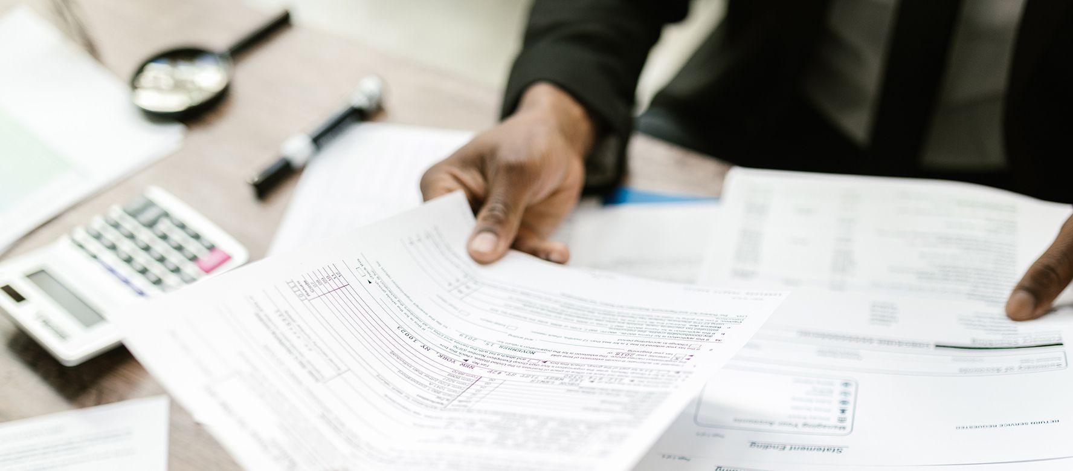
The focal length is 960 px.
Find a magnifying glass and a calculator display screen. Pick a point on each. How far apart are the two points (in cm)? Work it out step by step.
Magnifying glass: pixel (192, 75), depth: about 79.1 cm
Calculator display screen: pixel (66, 298), depth: about 61.7 cm
Gap in the image plane: about 17.3 cm
Depth gap = 79.1 - 61.7 = 17.4 cm
Total distance = sqrt(gap in the image plane^2 + depth gap^2) = sqrt(17.3^2 + 17.4^2) = 24.5 cm
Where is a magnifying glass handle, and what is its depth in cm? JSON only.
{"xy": [260, 33], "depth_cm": 83.8}
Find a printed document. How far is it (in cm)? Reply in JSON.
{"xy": [363, 181], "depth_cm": 73.7}
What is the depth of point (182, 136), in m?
0.756
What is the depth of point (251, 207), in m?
0.713
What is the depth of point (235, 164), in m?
0.739
